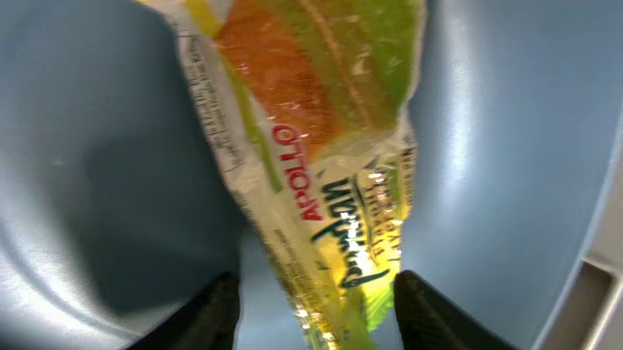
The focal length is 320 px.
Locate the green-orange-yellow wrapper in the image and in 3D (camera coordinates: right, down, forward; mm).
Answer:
(311, 146), at (0, -8, 81)

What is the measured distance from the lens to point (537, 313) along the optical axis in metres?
0.104

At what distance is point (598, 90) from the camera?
0.302 ft

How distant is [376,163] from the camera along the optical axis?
87mm

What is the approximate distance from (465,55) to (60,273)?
13.2cm

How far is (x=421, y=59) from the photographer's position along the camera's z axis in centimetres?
10.4

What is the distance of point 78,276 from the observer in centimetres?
8.0

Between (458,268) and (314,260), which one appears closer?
(314,260)

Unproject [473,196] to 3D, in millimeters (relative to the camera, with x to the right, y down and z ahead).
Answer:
(60, 8, 117)

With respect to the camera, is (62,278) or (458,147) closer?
(62,278)

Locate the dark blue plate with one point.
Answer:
(506,146)

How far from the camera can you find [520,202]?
4.31 inches

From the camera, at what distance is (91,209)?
78 millimetres

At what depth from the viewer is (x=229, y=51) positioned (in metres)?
0.068

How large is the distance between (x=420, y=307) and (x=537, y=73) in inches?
3.17

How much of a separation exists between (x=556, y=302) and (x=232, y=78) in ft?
0.399

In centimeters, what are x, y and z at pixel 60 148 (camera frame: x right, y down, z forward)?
(-5.8, -0.6, 7.2)

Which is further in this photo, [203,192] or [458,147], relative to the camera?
[458,147]

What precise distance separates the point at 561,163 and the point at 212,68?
11.0cm
